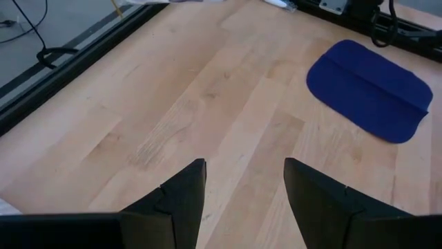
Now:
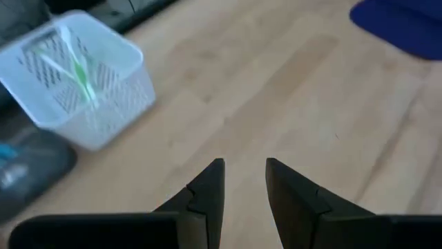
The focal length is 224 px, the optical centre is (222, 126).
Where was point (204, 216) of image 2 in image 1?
on the gripper
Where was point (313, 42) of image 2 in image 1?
[275, 126]
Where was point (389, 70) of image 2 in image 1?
[359, 159]
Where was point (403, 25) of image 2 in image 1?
[359, 98]
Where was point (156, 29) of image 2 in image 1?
[63, 116]
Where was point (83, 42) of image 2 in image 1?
out of view
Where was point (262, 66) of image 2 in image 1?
[222, 169]
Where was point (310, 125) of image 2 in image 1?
out of view
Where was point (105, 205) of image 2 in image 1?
out of view
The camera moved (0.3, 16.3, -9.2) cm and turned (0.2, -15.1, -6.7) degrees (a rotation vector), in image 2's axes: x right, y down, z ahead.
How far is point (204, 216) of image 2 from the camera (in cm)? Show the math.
Match in image 1: it moves with the camera, so can't triangulate
Estimated depth ≈ 5.7 cm
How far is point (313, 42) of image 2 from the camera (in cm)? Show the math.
Match in image 1: (275, 126)
Lens distortion: small
Corrected for the turn = (275, 126) rotated by (-0.2, 15.1, 6.7) degrees = (343, 137)
Parallax in y = 137 - 42 = 95 px
Pixels from centre = 137 - 126 = 11 px
Depth = (focal length · move down - pixels from centre · move ahead) / parallax = (224 · 16.3 - 11 · (-9.2)) / 95 = (3651.2 - (-101.2)) / 95 = 3752.4 / 95 = 39.5 cm
